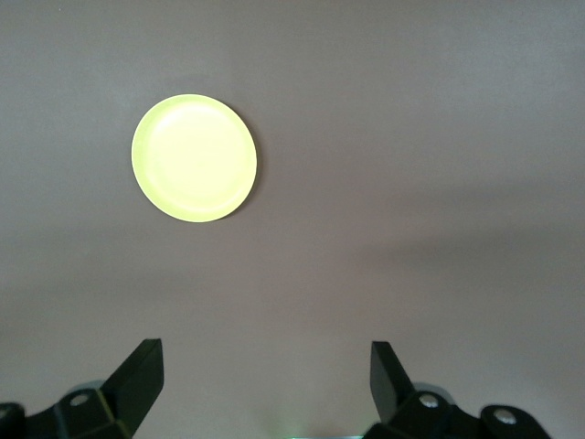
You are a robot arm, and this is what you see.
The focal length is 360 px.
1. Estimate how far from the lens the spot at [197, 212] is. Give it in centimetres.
54.9 cm
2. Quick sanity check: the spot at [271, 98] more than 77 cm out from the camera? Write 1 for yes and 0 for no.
0
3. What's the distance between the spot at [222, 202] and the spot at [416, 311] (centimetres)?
36.1 cm
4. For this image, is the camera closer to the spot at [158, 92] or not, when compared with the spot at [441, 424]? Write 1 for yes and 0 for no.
0
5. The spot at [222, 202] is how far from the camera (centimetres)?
54.5 cm
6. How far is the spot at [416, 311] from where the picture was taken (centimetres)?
58.3 cm
